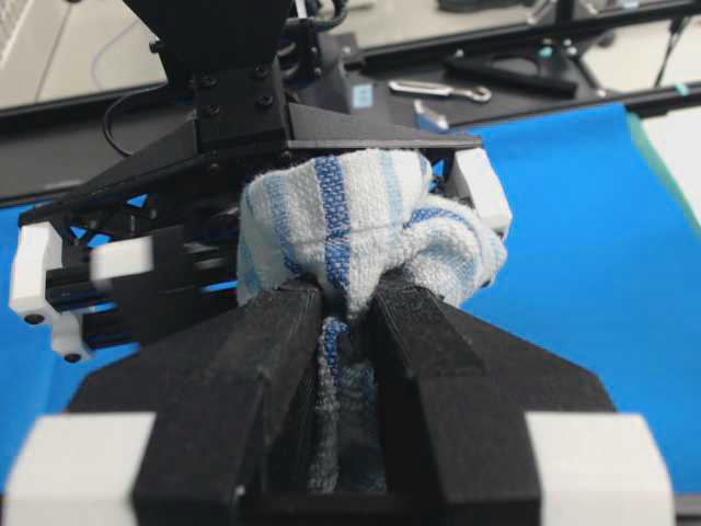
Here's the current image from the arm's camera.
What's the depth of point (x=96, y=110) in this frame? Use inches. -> 31.8 inches
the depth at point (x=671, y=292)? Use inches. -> 20.1 inches
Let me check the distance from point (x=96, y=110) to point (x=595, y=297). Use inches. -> 23.2 inches
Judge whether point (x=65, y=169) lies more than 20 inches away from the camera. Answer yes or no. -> Yes
